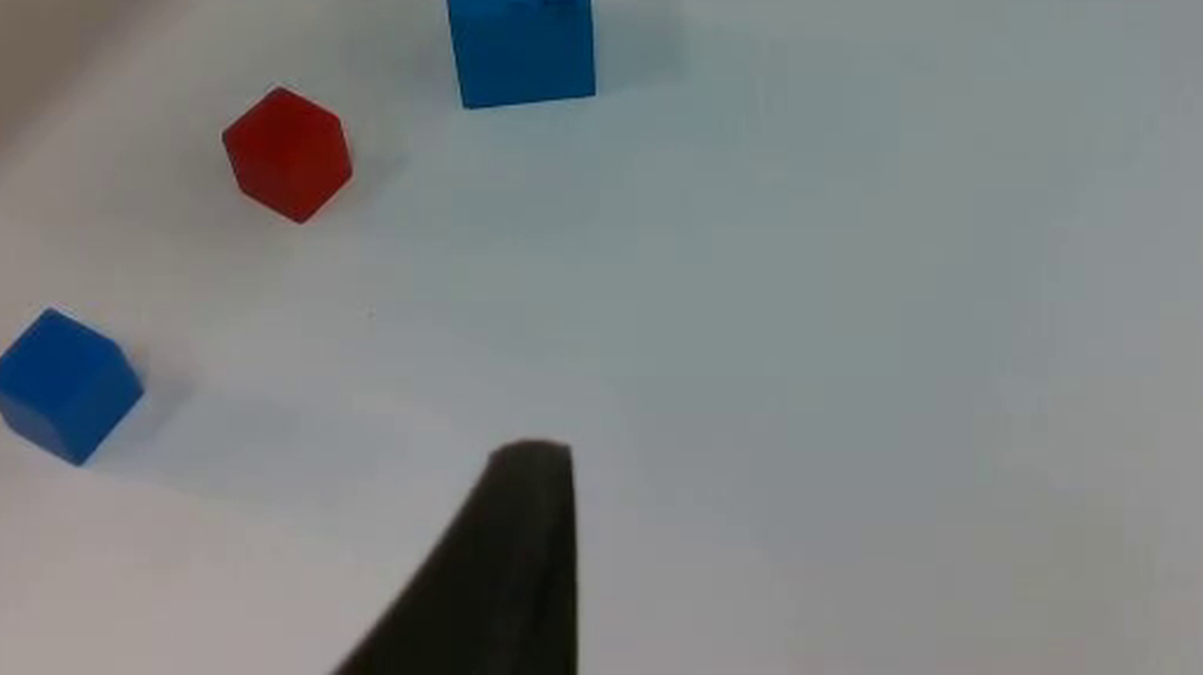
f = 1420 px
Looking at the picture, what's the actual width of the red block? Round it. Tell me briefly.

My estimate is 4 centimeters.

